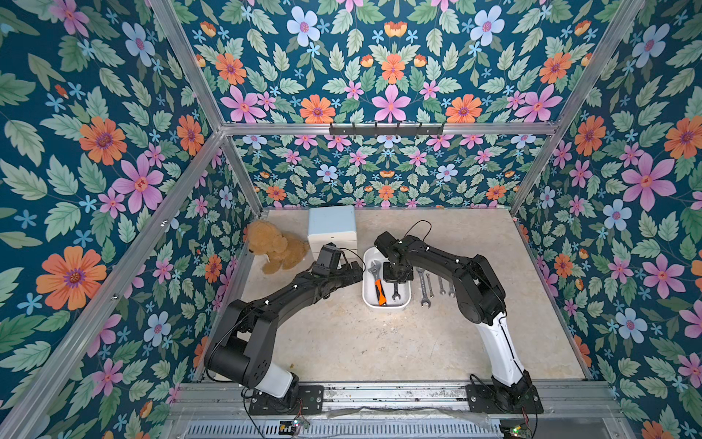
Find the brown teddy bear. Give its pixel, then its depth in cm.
(281, 249), 92.1 cm
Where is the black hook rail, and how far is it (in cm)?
(354, 131), 93.7 cm
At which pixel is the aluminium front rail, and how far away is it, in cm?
(189, 410), 74.0 cm
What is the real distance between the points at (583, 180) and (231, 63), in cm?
115.6
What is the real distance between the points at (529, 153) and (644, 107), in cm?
38.4
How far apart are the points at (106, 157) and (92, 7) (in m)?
0.30
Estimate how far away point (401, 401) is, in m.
0.76
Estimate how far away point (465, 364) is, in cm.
81.6
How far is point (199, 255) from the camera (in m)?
0.88
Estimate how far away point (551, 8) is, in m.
0.71
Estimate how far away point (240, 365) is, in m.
0.44
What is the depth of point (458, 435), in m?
0.70
